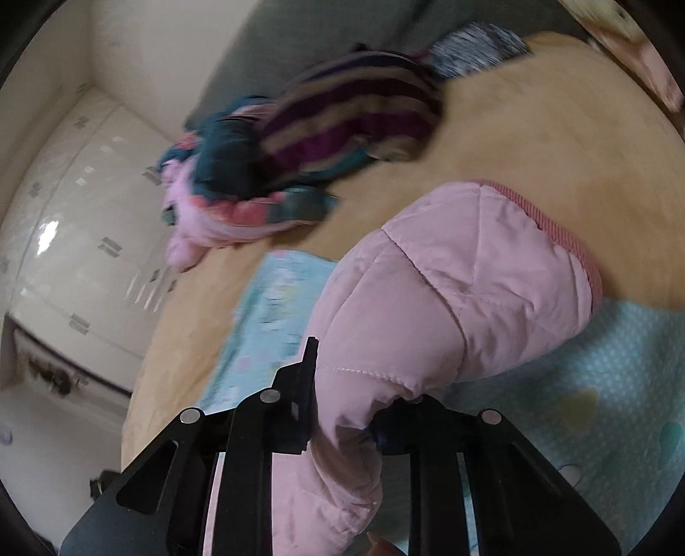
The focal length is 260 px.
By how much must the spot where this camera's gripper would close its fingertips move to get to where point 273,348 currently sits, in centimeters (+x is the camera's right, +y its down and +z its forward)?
(-8.6, 4.9, 19.2)

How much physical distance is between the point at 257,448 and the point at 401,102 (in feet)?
1.330

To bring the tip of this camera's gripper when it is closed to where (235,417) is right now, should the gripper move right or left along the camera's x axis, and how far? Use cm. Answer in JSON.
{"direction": "left", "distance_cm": 3.1}

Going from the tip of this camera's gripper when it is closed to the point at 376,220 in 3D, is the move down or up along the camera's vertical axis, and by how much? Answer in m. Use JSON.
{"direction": "up", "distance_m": 0.108}

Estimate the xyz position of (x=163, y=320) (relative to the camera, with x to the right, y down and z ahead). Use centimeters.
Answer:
(-95.6, 21.4, 117.4)

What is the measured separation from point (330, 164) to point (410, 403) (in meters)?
0.400

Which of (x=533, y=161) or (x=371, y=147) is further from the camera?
(x=371, y=147)

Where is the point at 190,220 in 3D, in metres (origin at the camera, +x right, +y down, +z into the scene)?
(-0.384, -0.155, 0.582)

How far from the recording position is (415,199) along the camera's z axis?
0.274 m

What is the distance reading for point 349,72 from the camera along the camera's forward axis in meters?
0.320

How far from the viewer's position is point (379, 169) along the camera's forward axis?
36.0cm

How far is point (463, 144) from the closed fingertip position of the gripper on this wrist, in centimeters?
28.4

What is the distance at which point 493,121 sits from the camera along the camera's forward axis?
239mm

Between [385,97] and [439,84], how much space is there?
166 mm

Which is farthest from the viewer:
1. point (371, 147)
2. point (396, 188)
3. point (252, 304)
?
point (252, 304)

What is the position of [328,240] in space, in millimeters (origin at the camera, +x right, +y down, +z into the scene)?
(-17, -56, 358)

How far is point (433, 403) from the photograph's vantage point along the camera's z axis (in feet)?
0.233

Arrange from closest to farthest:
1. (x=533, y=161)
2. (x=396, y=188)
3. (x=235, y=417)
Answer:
(x=235, y=417) → (x=533, y=161) → (x=396, y=188)

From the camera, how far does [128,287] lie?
181.6 cm

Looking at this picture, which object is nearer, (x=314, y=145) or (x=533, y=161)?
(x=533, y=161)

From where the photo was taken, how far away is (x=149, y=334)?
1962 millimetres

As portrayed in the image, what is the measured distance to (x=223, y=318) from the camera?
50.2 cm

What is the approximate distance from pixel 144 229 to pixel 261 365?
93.51 inches

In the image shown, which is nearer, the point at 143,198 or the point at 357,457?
the point at 357,457

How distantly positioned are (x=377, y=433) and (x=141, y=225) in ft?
8.602

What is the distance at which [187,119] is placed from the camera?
53.57 inches

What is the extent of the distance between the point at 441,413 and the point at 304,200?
1.289 ft
